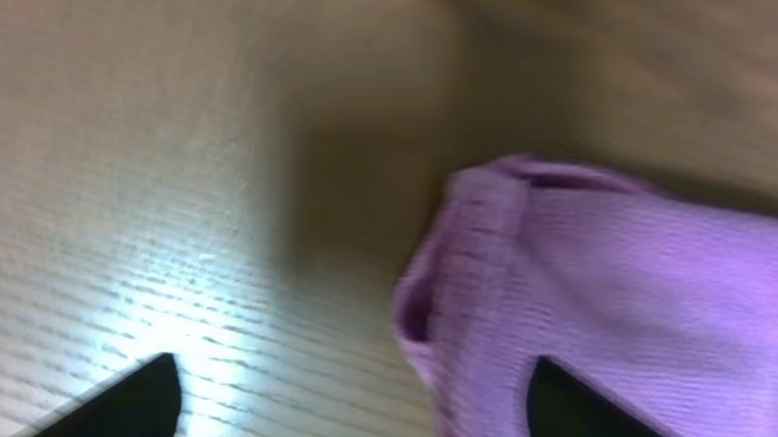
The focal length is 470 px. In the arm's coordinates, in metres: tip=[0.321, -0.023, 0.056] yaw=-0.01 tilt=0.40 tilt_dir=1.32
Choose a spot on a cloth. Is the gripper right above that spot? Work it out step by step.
Cloth: at (614, 279)
Spot straight below the gripper: (328, 297)
Gap right in the picture ≈ 0.101 m
Gap up in the picture ≈ 0.007 m
Picture right, in the arm's axes = (cos(yaw), sin(yaw)) = (cos(-0.01), sin(-0.01)) = (1.000, -0.010)
Picture up, in the arm's axes = (-sin(yaw), cos(yaw)) = (0.010, 1.000)
Move = gap right · picture right + gap up · picture up = 0.101 · (1.000, -0.010) + 0.007 · (0.010, 1.000) = (0.101, 0.006) m
New position = tip + move = (0.321, -0.023) + (0.101, 0.006) = (0.422, -0.017) m
Length of the move = √(0.101² + 0.006²) = 0.101 m
Lined up (within 0.02 m)? 0.101 ≥ 0.02, so no
